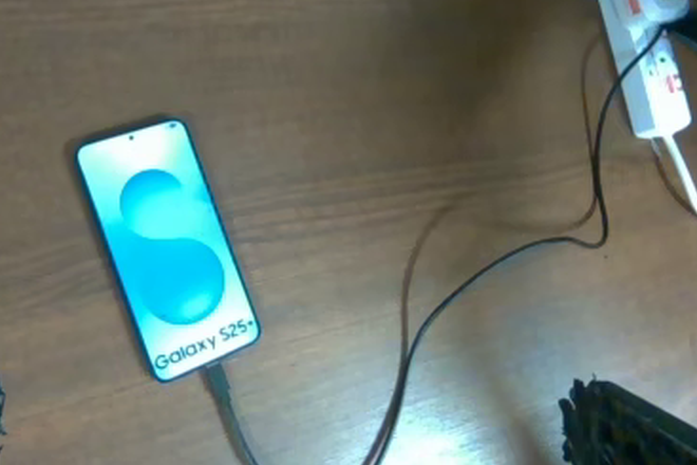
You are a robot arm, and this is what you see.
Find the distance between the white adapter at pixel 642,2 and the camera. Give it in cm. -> 56.1 cm
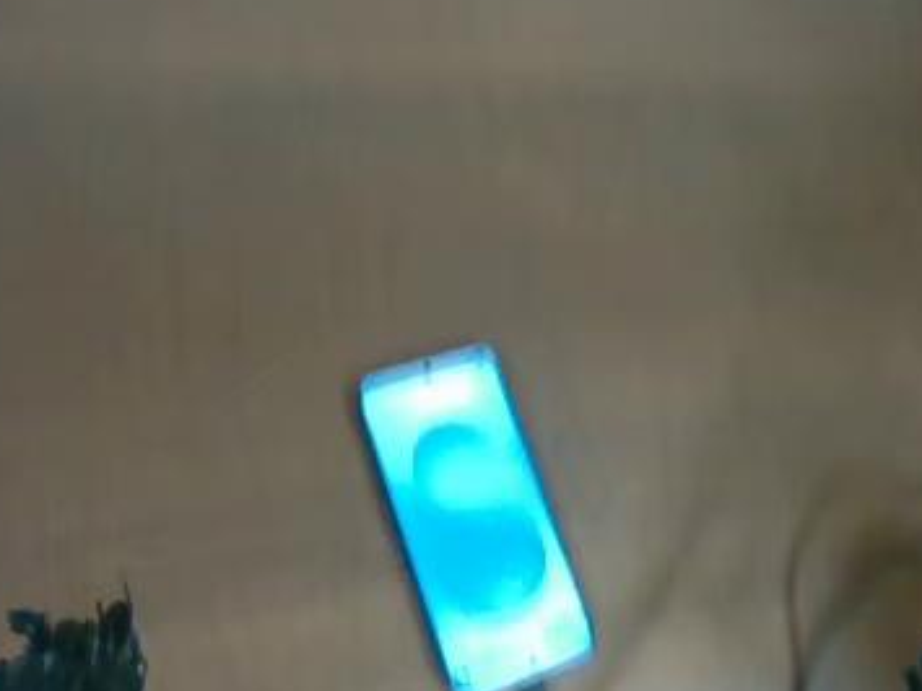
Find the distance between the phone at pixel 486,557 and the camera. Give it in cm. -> 41.1 cm
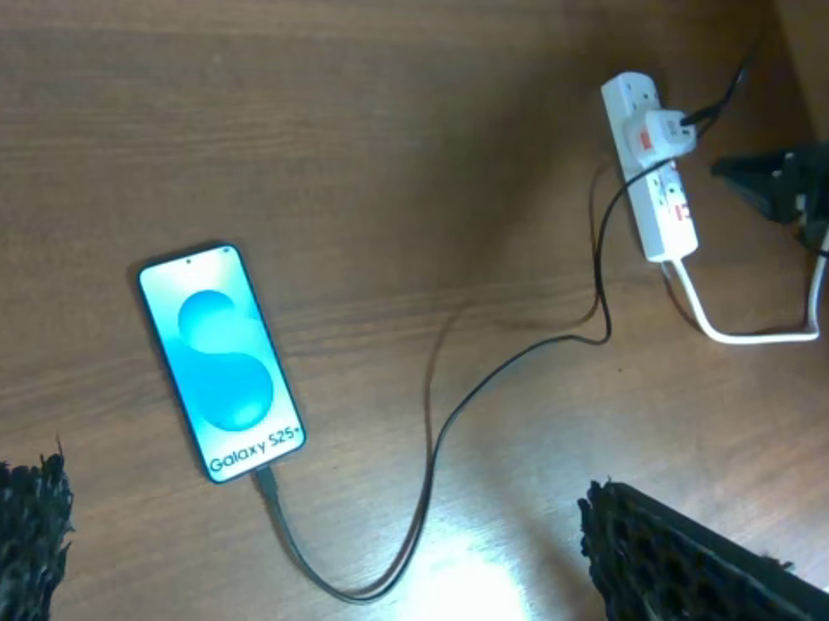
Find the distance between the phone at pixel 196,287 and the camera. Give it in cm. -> 39.8 cm
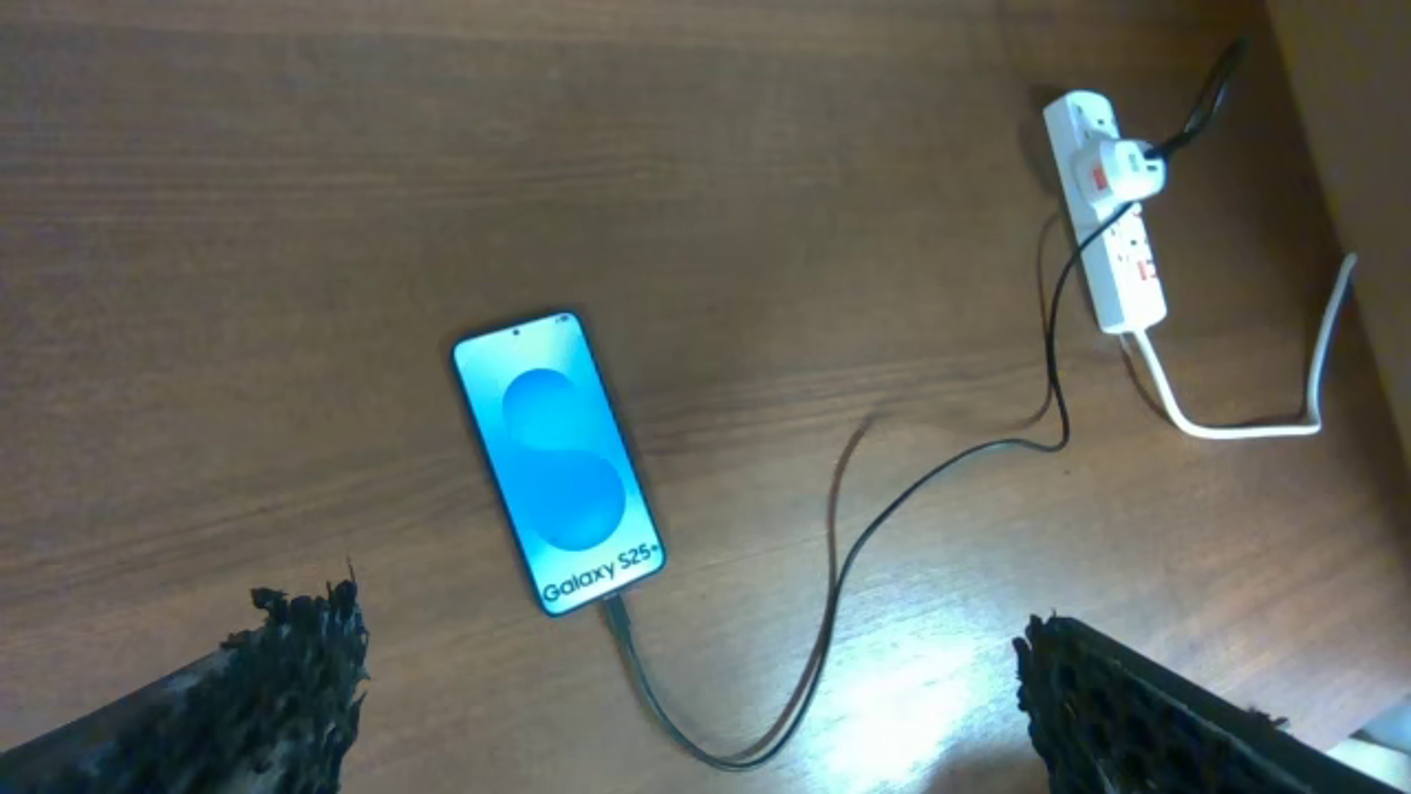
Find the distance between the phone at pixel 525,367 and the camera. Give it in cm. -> 39.8 cm
